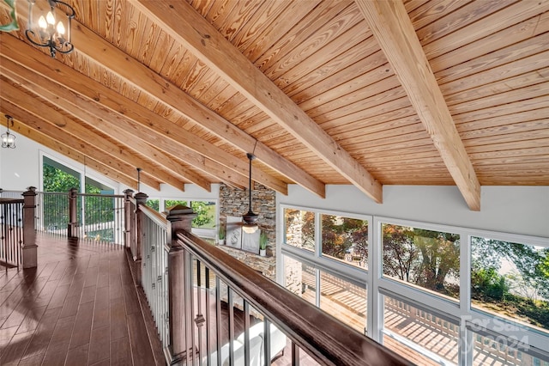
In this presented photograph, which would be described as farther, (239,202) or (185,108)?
(239,202)

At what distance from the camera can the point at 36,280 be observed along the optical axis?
3.18m

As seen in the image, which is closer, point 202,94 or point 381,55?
point 381,55

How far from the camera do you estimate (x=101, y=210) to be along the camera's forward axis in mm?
7410

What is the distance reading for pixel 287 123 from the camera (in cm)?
309

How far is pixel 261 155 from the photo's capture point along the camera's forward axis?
4602 mm

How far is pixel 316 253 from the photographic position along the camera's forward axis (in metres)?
5.94

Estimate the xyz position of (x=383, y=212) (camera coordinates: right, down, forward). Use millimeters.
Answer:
(1919, 523, 4645)

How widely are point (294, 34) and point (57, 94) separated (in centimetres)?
435

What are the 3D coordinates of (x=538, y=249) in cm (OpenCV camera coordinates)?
(320, 81, 319)

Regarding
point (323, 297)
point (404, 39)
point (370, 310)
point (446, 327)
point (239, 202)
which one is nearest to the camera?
point (404, 39)

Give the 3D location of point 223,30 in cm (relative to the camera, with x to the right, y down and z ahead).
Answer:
(-47, -140, 241)

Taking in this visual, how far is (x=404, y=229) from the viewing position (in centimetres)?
450

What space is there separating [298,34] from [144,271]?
275 cm

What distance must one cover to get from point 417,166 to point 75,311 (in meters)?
4.29

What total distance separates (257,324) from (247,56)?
418 centimetres

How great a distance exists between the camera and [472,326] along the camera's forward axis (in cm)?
370

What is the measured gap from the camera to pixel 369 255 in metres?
4.89

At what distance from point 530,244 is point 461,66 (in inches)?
100

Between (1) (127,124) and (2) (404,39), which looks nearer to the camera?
(2) (404,39)

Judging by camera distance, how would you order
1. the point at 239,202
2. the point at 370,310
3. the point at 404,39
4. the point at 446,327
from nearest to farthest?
the point at 404,39
the point at 446,327
the point at 370,310
the point at 239,202

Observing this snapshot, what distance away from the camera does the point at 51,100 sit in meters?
4.67

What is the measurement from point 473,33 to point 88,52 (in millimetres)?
3433
